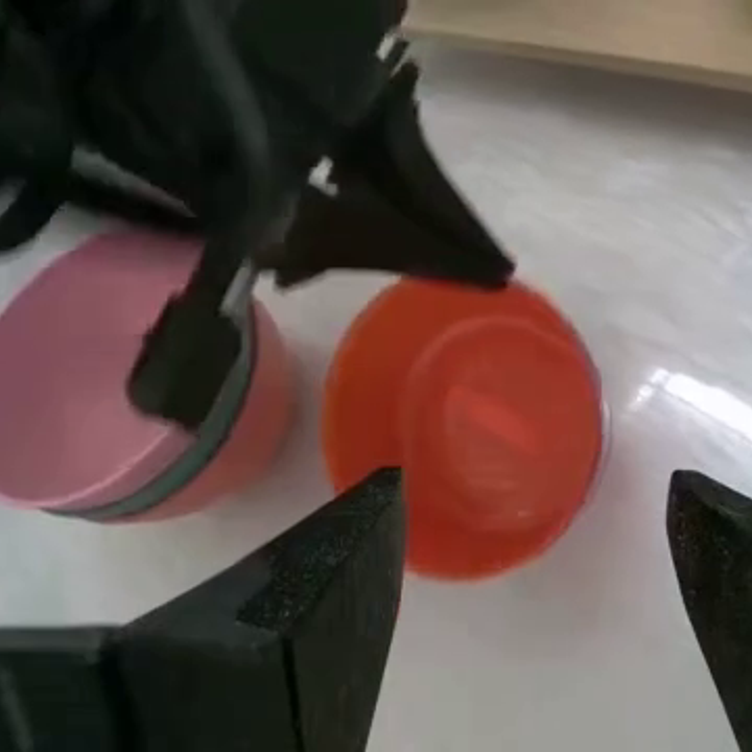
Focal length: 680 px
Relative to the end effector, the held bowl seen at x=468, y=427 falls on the left.
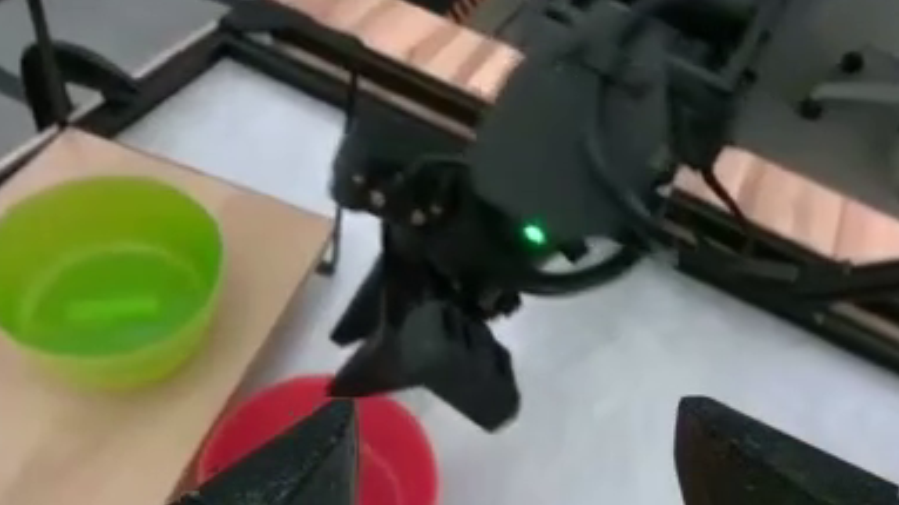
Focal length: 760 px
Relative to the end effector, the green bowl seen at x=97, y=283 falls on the left.
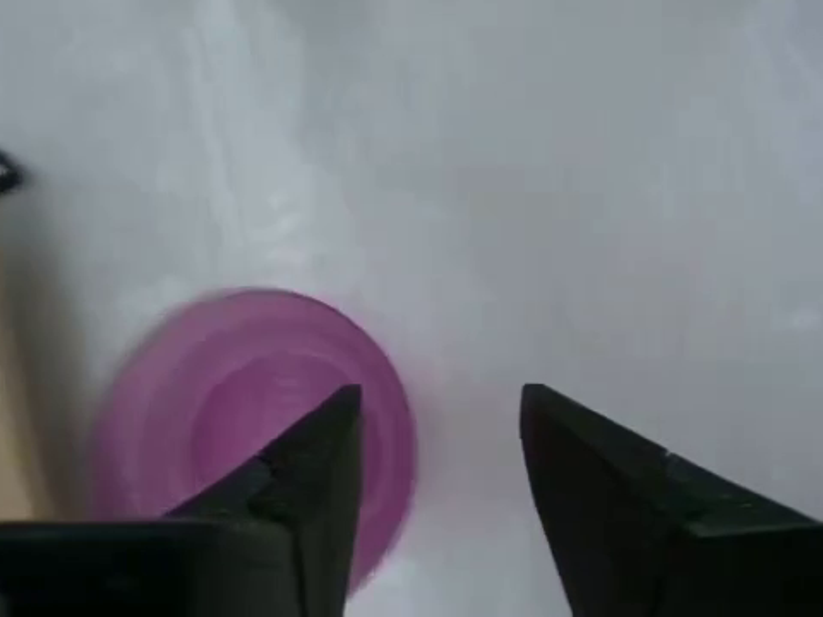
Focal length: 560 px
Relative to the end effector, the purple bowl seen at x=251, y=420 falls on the left.
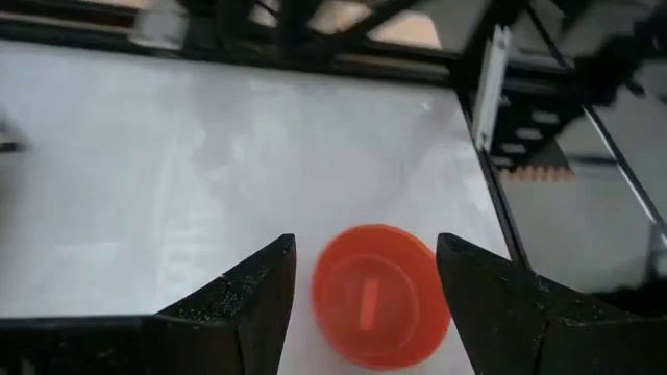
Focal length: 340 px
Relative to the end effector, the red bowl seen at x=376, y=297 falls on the right.
